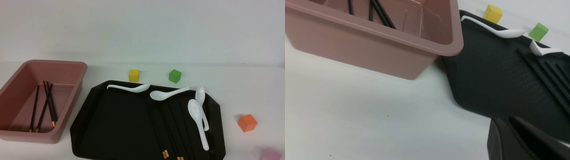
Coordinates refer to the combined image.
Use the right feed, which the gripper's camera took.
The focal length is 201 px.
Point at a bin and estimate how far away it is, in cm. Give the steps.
Pixel: (363, 53)
Endpoints: (288, 39), (462, 39)
Span in the image = 462 - 288 = 174 px
True span ≈ 20.2 cm
Distance from the camera = focal length × true span / span in the image = 201 × 20.2 / 174 = 23.3 cm
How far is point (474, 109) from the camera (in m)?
0.285
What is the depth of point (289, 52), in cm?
24.9
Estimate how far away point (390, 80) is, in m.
0.277
